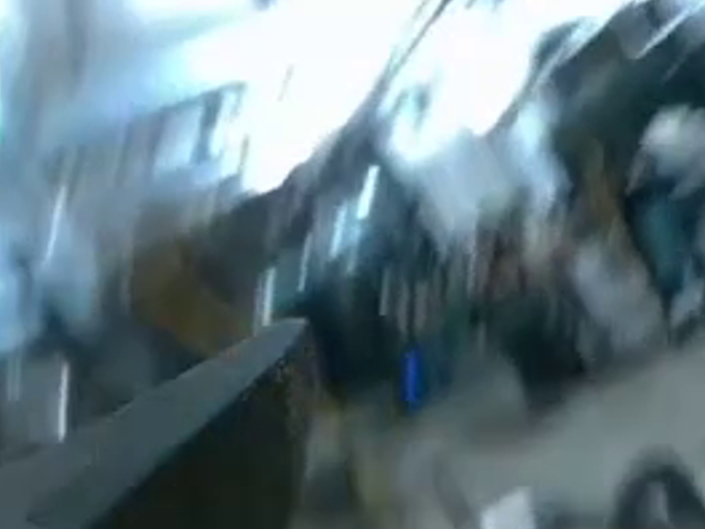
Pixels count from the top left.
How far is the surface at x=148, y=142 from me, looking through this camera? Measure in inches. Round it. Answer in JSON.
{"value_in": 175}
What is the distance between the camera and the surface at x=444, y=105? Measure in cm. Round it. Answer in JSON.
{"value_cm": 439}
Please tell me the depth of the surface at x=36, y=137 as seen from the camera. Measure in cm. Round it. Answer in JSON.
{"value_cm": 408}
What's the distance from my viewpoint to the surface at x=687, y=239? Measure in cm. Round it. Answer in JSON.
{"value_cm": 426}
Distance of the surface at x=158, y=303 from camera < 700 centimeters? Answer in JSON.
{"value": true}
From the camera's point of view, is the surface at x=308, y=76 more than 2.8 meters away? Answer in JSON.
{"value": true}
